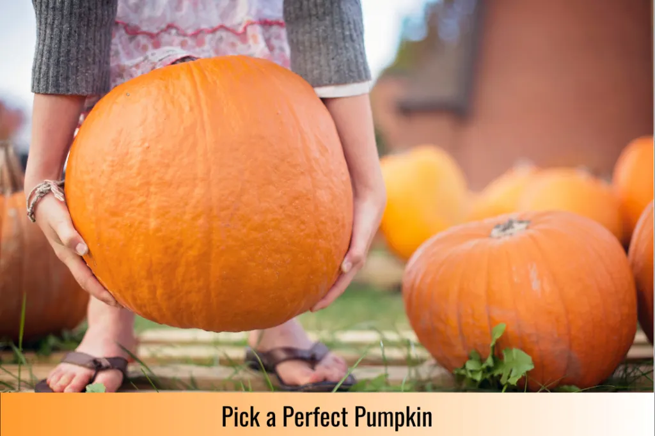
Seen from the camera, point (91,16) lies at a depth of 110.4 centimeters.
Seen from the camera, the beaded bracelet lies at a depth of 108.6 centimeters.
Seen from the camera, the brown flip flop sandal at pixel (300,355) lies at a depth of 127.4 centimeters.
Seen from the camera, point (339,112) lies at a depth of 116.1 centimeters.
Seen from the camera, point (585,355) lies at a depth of 118.8 centimeters.
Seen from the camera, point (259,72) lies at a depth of 108.6 centimeters.
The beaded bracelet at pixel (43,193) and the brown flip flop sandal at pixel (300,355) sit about 42.5 centimeters from each other.
